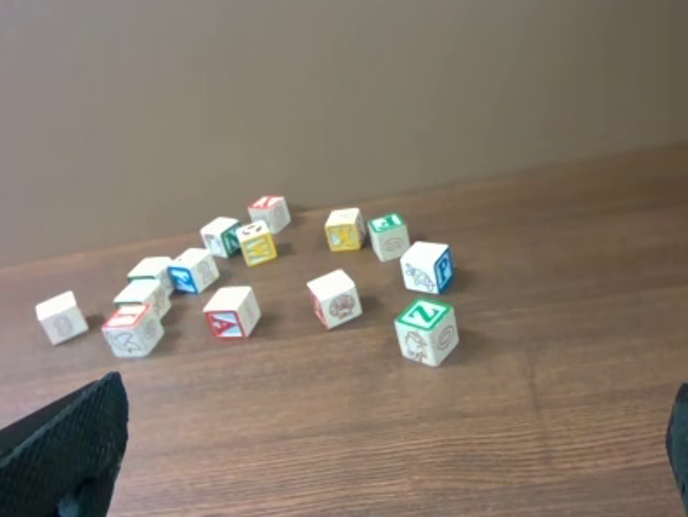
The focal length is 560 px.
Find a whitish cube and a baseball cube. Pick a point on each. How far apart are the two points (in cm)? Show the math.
Whitish cube: at (59, 311), depth ~ 47.8 cm
Baseball cube: at (425, 323), depth ~ 37.0 cm
Difference in the image plane ~ 30.8 cm
Depth difference = 47.8 - 37.0 = 10.8 cm
Straight-line distance = sqrt(difference in the image plane**2 + depth difference**2) = sqrt(30.8**2 + 10.8**2) = 32.6 cm
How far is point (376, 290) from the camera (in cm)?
46.9
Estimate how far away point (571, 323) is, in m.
0.388
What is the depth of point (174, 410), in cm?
38.3
